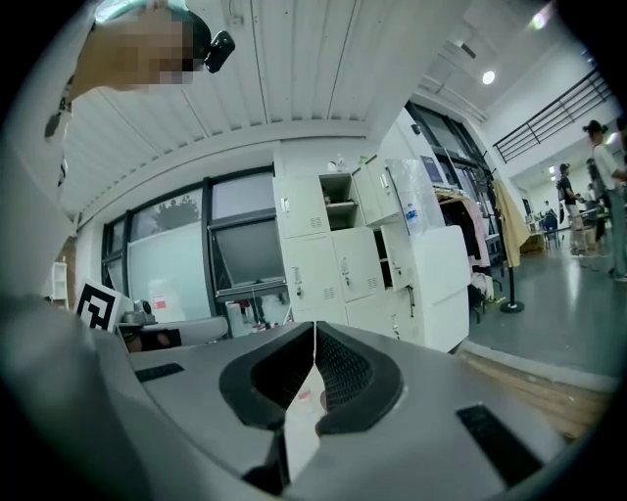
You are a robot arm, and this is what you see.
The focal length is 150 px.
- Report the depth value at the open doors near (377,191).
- 846 mm.
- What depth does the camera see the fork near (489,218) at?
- There isn't a fork in this view.
